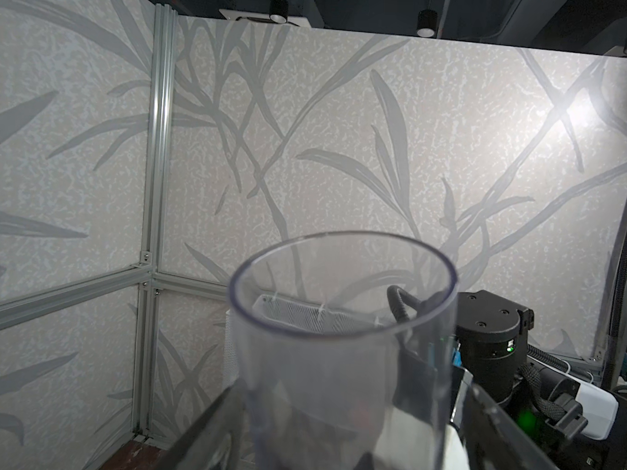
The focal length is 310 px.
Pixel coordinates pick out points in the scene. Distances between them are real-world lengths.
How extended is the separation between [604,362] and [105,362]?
1.064 meters

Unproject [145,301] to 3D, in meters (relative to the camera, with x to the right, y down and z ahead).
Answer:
(-0.403, 0.151, 0.820)

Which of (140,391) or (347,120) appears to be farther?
(140,391)

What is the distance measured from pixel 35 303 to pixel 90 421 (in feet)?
1.054

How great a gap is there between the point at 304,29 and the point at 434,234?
0.496 m

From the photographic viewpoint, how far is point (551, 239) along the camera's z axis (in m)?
0.573

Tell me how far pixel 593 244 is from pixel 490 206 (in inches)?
8.40

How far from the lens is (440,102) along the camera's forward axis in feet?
1.966

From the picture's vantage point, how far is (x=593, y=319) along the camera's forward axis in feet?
1.860

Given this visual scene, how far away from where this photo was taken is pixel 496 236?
60.3 centimetres

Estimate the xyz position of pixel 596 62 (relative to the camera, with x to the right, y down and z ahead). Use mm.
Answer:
(537, -305, 510)

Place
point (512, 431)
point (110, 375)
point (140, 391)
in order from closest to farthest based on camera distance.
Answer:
point (512, 431)
point (110, 375)
point (140, 391)

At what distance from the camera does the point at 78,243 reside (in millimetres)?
659

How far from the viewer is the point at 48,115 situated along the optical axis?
1.871 feet

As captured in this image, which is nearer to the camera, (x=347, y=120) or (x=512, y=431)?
(x=512, y=431)

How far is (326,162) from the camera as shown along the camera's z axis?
68.5 centimetres

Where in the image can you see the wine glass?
(343, 358)

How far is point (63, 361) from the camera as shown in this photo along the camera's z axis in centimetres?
67.6
